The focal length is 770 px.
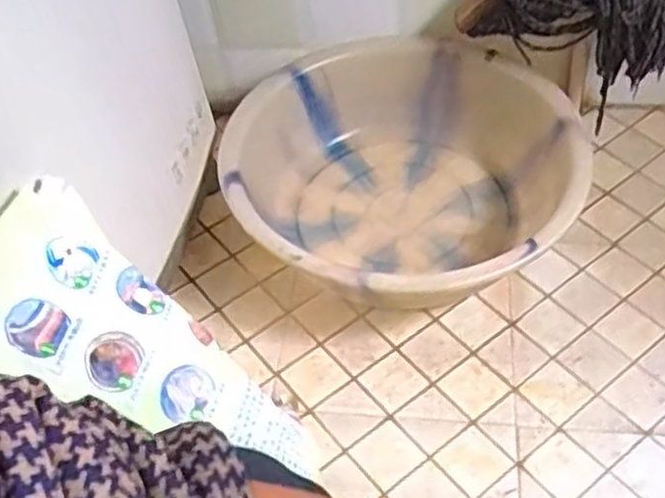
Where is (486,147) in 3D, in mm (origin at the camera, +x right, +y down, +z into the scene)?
(245, -161, 1220)

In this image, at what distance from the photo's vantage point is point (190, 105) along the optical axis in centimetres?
101.6

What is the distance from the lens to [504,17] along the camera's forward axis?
3.702 ft

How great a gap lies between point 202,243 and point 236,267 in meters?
0.08

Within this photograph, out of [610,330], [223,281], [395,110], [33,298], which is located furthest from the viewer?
[395,110]

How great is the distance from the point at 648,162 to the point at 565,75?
0.643 feet

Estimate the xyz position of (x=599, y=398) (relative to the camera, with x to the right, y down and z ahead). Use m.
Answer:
(0.329, 0.185, 0.943)

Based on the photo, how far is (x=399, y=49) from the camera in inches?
48.86

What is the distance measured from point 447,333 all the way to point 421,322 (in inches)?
1.44

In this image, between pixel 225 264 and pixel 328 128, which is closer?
pixel 225 264

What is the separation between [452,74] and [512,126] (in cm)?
13.8

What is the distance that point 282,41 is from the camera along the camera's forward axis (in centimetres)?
135.1

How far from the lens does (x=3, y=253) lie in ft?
2.16

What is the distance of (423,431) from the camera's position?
0.93 m

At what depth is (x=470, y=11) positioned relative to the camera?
3.777 feet

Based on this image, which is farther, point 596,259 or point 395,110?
point 395,110

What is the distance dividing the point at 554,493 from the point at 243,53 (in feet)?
2.94

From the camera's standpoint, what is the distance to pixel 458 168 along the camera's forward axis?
1.23 metres

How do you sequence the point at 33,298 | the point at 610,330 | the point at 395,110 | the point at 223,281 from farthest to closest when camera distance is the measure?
the point at 395,110
the point at 223,281
the point at 610,330
the point at 33,298

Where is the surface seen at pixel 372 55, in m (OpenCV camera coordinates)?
(0.064, -0.313, 1.237)

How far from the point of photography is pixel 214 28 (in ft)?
4.34

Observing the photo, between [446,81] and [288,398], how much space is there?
60.8 cm

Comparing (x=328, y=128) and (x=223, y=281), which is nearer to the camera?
(x=223, y=281)
